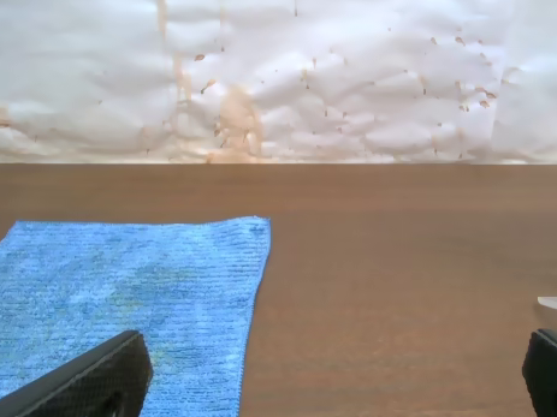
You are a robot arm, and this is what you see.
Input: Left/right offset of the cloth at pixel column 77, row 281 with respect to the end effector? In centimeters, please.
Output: Left by 25.1 centimeters
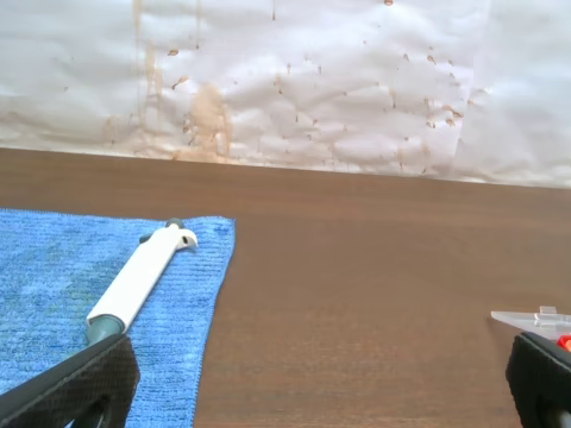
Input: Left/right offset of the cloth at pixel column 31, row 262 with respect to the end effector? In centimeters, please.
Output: Left by 28.1 centimeters
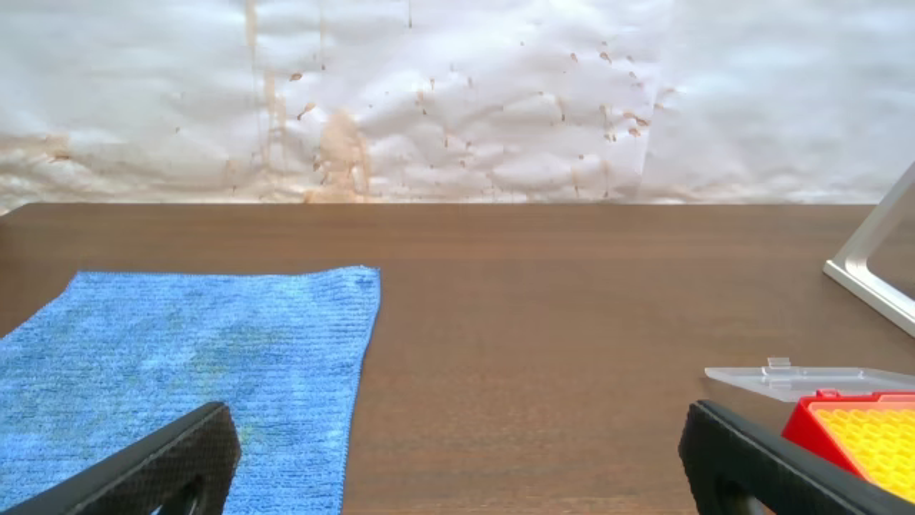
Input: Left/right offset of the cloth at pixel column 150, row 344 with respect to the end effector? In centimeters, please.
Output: Left by 25.1 centimeters
